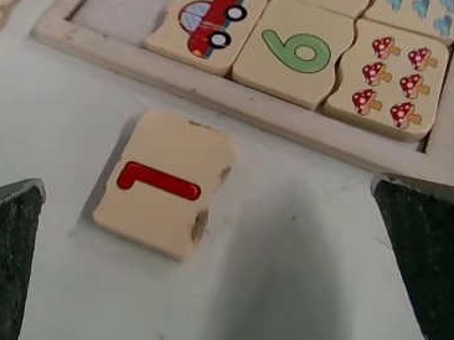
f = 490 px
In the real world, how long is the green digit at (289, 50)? About 1.8 centimeters
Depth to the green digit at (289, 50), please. About 14.3 centimeters
